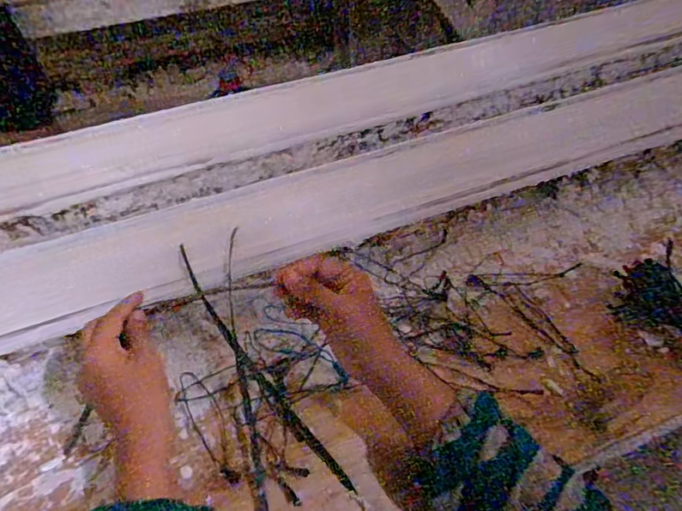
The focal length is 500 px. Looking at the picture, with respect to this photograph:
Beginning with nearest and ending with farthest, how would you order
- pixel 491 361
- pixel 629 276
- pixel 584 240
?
pixel 491 361, pixel 629 276, pixel 584 240

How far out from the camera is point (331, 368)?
0.486 metres

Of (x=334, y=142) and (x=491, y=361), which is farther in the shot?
(x=334, y=142)

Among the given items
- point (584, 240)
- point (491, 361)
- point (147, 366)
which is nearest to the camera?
point (147, 366)

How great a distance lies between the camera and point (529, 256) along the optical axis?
607mm

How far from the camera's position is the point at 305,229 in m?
0.681

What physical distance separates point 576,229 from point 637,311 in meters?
0.144

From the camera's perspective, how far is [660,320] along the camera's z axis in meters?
0.528

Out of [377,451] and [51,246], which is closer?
[377,451]

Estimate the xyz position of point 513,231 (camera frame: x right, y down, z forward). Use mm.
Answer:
(210, -28, 627)

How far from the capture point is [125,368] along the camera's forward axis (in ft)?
1.296

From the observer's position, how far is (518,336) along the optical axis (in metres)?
0.526

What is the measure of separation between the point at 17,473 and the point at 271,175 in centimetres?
44.5

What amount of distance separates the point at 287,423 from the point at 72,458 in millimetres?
193

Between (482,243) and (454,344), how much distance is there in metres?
0.157

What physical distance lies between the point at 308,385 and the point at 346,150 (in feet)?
1.208

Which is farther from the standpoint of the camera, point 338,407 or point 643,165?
point 643,165

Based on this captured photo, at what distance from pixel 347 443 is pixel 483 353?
172 millimetres

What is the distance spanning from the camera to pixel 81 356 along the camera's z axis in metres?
0.396

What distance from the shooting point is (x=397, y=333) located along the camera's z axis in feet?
1.701

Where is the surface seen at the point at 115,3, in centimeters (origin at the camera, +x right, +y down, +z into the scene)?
(-60.5, -67.0, 132.2)

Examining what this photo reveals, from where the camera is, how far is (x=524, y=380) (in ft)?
1.616

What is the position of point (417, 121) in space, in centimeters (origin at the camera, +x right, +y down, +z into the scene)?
(11.2, -19.8, 75.7)
